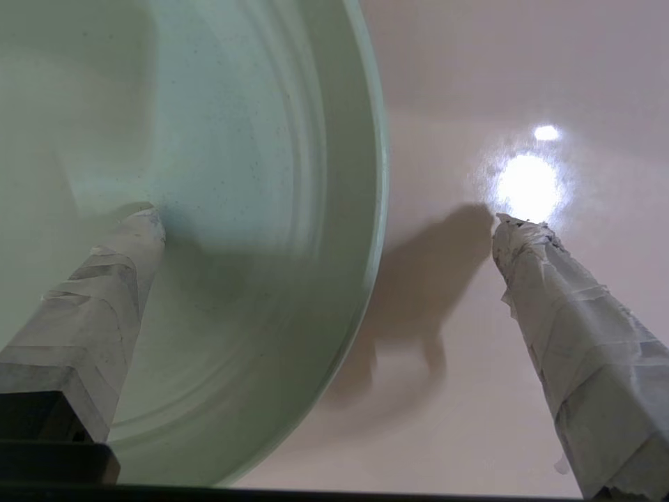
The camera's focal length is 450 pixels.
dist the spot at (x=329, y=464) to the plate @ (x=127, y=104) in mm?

A string stretched from the spot at (x=329, y=464) to the plate @ (x=127, y=104) would measure 203 millimeters.

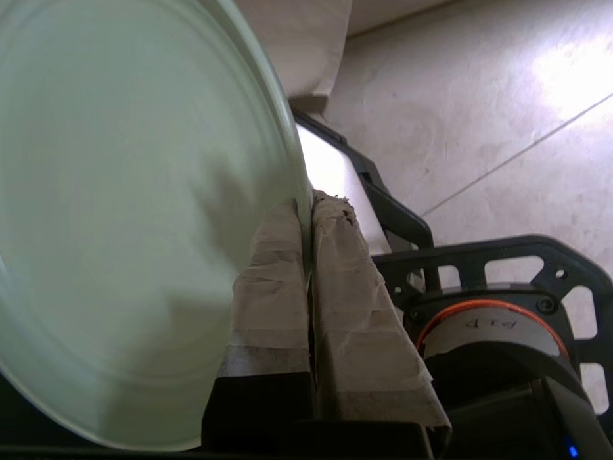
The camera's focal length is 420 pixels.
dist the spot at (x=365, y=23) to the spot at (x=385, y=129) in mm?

A string stretched from the spot at (x=365, y=23) to the spot at (x=385, y=129) would measure 174 millimeters.

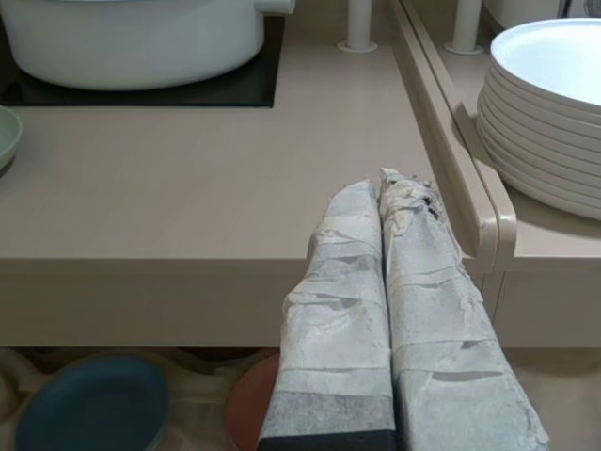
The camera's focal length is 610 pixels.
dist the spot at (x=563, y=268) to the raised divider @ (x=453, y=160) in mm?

A string stretched from the spot at (x=563, y=268) to the raised divider @ (x=453, y=160) would measure 128 millimeters.

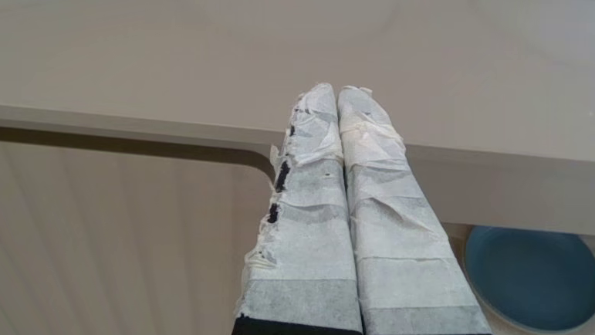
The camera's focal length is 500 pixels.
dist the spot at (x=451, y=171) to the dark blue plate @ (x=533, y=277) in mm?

A string stretched from the spot at (x=451, y=171) to the dark blue plate @ (x=533, y=277) would measure 459 millimeters.

